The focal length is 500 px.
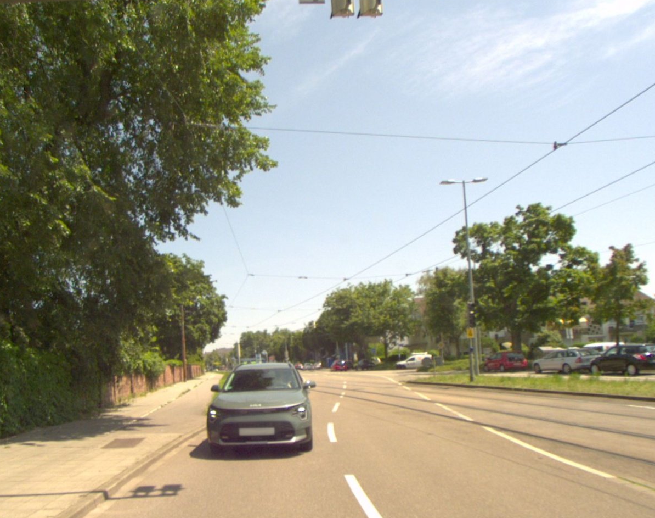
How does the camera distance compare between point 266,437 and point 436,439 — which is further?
point 436,439

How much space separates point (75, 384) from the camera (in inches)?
569

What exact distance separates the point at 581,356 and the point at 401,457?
996 inches

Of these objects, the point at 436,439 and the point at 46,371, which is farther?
the point at 46,371

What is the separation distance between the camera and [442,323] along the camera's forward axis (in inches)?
2035

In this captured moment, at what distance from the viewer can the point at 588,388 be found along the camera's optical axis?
1734cm

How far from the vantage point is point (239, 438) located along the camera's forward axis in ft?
24.6

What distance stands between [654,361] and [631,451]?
19.9 m

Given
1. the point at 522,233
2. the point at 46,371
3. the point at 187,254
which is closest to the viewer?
the point at 46,371

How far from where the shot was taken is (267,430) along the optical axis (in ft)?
27.1

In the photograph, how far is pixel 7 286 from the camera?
36.3ft

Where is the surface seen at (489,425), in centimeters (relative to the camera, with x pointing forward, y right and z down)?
(1165, 361, 383)

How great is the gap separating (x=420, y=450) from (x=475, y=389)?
46.0 ft

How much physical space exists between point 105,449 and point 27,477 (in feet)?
7.66

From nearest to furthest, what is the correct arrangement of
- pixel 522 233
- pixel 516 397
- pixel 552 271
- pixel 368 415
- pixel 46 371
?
pixel 46 371 → pixel 368 415 → pixel 516 397 → pixel 552 271 → pixel 522 233

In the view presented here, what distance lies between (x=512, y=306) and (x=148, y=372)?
28958 millimetres

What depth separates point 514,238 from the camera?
42.0 m

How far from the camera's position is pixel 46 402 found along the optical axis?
37.9 feet

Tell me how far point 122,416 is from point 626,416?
14264 millimetres

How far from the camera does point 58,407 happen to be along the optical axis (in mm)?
12446

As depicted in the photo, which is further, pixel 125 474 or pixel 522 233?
pixel 522 233

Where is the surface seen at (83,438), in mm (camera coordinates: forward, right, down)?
(10178, -5627, 4015)

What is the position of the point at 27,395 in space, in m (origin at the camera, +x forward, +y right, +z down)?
(10.91, -7.41, 3.22)
